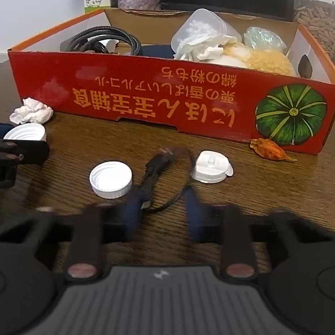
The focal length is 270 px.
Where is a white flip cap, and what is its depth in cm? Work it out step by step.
Pixel: (211, 166)
Endpoints: (195, 163), (233, 173)
Size in the image = √((233 − 195)² + (173 − 163)²) = 39 px
Actual size ≈ 3.0 cm
Distance = focal length × actual size ÷ size in the image = 270 × 3.0 ÷ 39 = 20.8 cm
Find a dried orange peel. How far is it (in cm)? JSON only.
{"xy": [271, 149], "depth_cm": 20.7}
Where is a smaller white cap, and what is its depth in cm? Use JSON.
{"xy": [110, 178], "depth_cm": 18.6}
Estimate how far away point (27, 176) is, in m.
0.198
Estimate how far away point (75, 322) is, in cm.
3.8
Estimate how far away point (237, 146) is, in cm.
22.7
